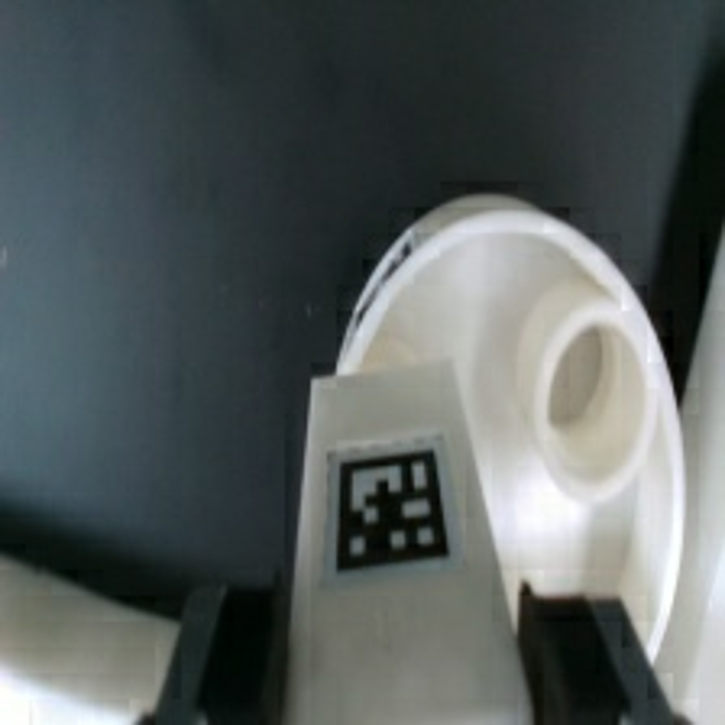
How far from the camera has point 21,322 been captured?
0.17 meters

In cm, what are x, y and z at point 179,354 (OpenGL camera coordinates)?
(-6.3, 0.0, -17.0)

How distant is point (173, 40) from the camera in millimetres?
156

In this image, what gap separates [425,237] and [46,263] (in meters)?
0.12

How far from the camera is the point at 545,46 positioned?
15.6 centimetres

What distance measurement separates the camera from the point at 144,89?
0.16 meters

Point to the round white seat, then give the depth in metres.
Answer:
[487, 309], 0.159 metres

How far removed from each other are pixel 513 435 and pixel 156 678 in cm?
12.2

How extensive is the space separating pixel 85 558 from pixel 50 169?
75 mm

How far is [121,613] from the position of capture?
179 millimetres

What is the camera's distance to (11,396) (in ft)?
0.56

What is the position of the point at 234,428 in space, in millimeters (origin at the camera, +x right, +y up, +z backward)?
(-45, -14, -174)

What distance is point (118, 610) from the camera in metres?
0.18

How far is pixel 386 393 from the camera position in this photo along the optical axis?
10.3 centimetres

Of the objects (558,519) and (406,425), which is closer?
(406,425)

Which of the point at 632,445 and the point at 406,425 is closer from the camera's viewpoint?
the point at 406,425

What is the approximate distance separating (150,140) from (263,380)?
0.06m
